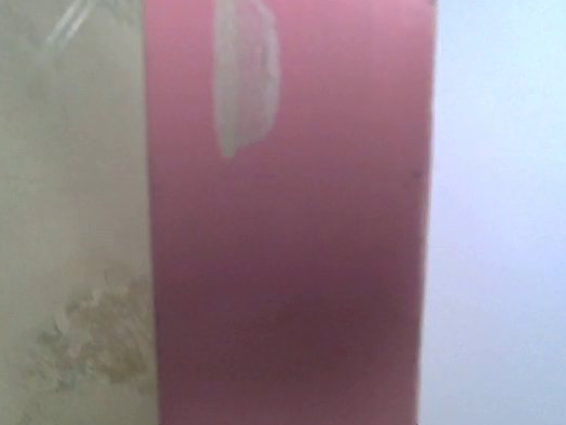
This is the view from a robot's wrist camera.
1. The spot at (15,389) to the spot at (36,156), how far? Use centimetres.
20.4 cm
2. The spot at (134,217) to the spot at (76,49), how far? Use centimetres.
23.2 cm
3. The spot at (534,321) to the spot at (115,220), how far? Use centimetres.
53.8 cm
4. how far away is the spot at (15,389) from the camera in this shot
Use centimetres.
26.8 cm
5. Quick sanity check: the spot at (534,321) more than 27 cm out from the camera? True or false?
True
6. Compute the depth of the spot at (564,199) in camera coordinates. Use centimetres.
51.7 cm
